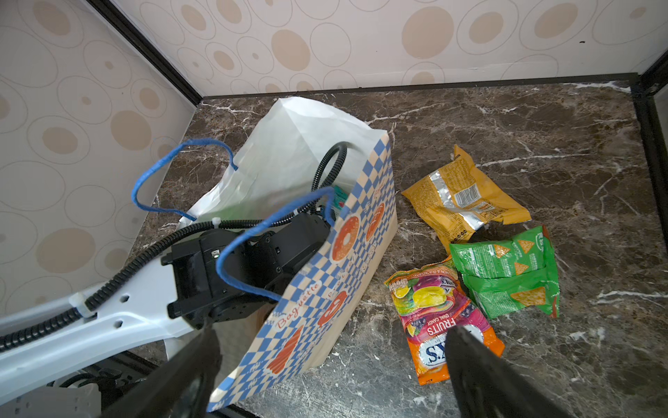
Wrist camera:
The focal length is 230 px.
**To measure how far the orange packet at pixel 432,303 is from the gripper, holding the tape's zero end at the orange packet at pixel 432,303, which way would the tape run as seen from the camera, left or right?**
left

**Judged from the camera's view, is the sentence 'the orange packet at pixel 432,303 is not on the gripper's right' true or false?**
false

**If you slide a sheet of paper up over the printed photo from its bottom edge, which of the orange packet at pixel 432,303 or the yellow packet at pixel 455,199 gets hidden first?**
the orange packet

